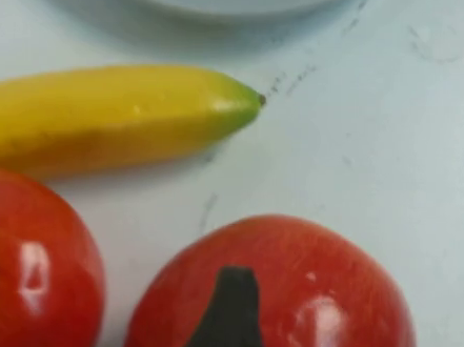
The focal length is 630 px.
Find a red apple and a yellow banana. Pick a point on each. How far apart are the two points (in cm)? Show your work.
Red apple: at (291, 326), depth ≈ 14.6 cm
Yellow banana: at (72, 122), depth ≈ 22.1 cm
Offset in the image plane ≈ 8.5 cm
Depth offset = 22.1 - 14.6 = 7.5 cm
Distance = √(offset in the image plane² + depth offset²) = √(8.5² + 7.5²) = 11.3 cm
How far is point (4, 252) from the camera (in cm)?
16.6
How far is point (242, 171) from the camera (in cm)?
25.1
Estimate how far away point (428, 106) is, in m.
0.26
